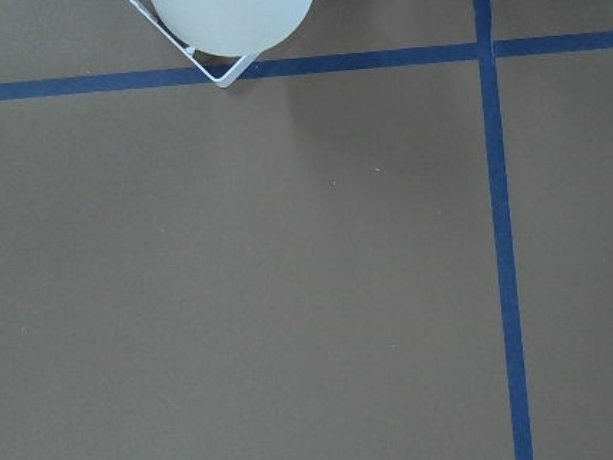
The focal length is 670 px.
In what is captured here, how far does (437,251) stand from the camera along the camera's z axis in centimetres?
37.1

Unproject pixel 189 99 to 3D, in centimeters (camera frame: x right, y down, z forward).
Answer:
(-6.7, -7.5, 38.7)

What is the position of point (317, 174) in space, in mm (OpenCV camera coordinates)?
(6, -32, 379)

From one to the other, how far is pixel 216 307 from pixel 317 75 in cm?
14.4

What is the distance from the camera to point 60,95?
394 millimetres

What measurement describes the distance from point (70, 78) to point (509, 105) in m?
0.253

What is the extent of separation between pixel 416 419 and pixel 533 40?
0.223 meters

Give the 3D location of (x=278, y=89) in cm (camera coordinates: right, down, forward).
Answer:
(-1.6, -8.1, 38.2)

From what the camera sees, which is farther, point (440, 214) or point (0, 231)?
point (0, 231)

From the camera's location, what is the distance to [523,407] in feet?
1.191

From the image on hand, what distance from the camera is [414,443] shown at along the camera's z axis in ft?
1.208

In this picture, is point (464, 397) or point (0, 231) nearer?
point (464, 397)

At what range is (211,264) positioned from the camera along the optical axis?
0.383 meters

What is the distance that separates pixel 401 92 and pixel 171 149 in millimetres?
136

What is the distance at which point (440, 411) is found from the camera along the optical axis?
1.205 ft

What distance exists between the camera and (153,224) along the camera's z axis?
0.387 m

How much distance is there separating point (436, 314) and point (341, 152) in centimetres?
10.6

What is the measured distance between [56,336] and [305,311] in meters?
0.142

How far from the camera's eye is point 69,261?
390 millimetres

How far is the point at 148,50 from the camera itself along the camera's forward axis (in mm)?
390
